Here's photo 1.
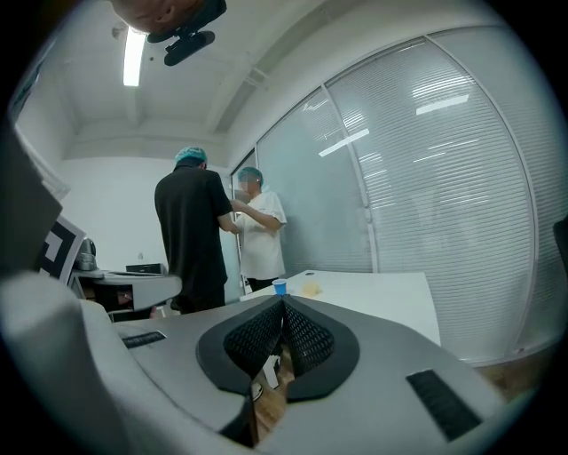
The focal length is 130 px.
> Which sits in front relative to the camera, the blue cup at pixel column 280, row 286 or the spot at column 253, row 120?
The blue cup at pixel column 280, row 286
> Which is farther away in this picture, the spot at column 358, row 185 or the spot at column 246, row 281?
The spot at column 246, row 281
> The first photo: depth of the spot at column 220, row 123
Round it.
About 87 inches
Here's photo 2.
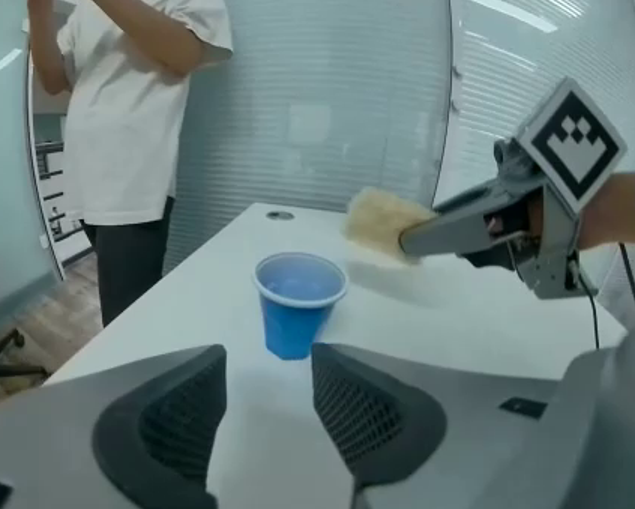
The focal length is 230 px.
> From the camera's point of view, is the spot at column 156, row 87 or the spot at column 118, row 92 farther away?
The spot at column 156, row 87
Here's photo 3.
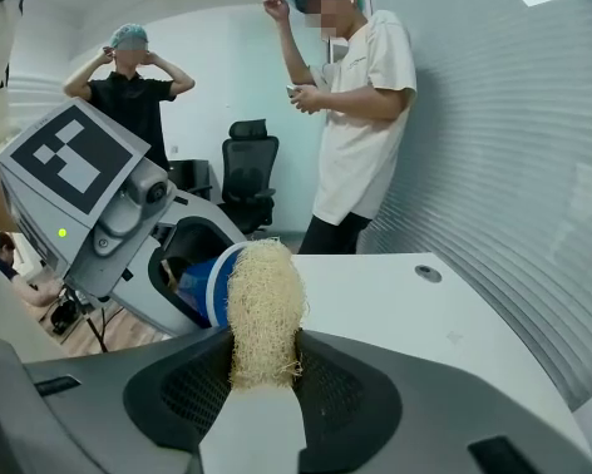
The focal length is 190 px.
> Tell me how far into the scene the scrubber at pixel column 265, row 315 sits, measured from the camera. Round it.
About 4 inches
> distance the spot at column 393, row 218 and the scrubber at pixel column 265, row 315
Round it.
About 31 inches
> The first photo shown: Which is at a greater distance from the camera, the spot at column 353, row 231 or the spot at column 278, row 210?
The spot at column 278, row 210
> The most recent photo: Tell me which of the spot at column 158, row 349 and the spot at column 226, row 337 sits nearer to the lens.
The spot at column 158, row 349
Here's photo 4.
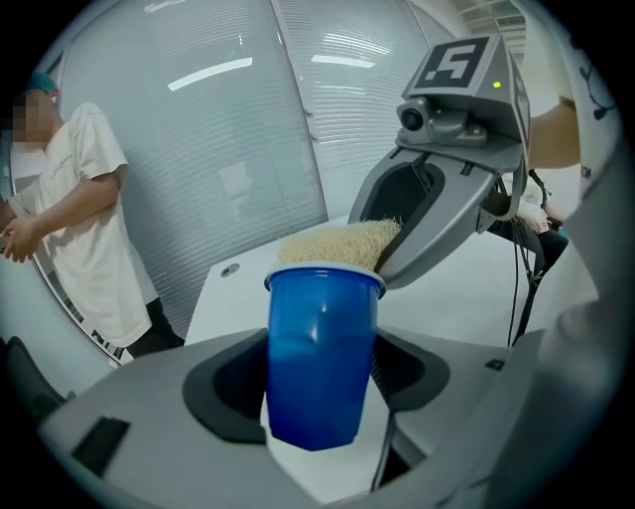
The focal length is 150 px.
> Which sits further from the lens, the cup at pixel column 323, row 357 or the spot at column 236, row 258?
The spot at column 236, row 258
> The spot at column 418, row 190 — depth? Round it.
About 4 inches
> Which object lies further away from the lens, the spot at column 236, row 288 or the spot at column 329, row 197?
The spot at column 329, row 197
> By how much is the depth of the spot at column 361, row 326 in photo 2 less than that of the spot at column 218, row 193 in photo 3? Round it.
57 inches
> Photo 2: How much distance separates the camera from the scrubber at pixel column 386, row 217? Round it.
About 8 inches
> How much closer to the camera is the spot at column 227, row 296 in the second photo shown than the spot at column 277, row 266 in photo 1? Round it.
30 inches
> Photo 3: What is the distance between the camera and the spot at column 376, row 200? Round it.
About 23 inches
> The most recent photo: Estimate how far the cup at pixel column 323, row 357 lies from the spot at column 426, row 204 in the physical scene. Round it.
About 4 inches
